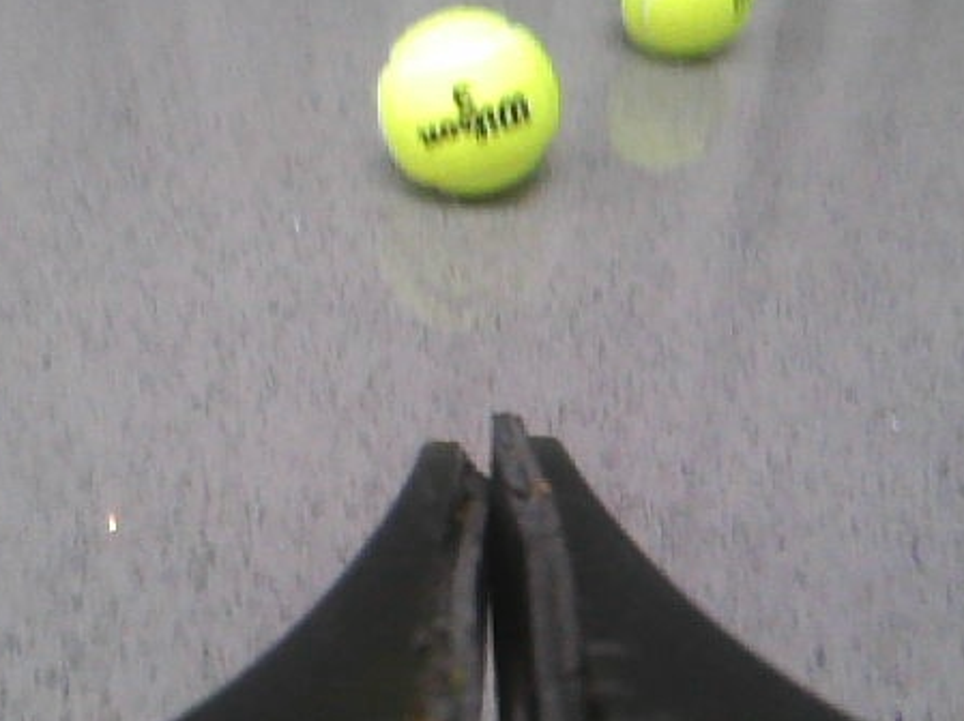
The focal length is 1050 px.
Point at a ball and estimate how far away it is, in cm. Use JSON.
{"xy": [466, 80], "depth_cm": 36.3}
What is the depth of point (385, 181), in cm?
40.3
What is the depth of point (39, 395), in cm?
29.3
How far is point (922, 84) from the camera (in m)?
0.51
